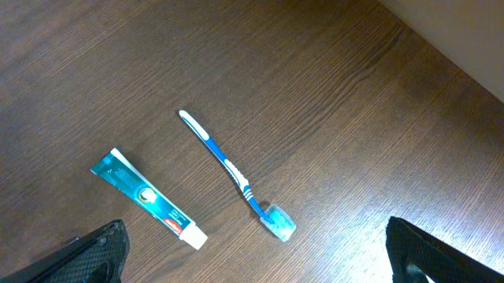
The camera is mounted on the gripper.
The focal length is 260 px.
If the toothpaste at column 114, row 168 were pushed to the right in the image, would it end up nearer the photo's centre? Yes.
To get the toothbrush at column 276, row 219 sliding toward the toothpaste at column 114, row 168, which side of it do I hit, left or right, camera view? Right.
